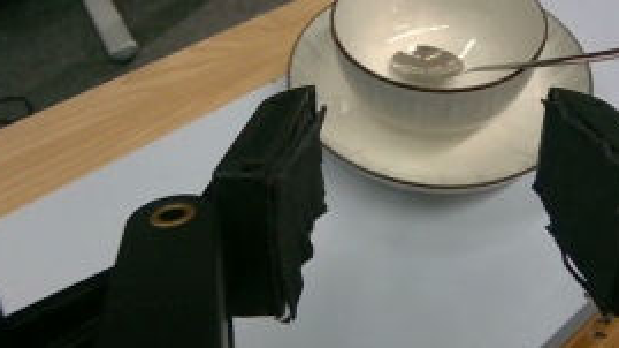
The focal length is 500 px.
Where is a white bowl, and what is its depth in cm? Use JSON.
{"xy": [442, 1], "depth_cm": 31.0}
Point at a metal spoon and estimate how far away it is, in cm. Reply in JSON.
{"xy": [422, 61], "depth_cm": 30.5}
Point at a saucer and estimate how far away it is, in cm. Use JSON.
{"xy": [461, 162], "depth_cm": 27.8}
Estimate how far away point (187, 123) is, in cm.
34.3
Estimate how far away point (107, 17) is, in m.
1.359
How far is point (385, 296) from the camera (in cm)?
24.1
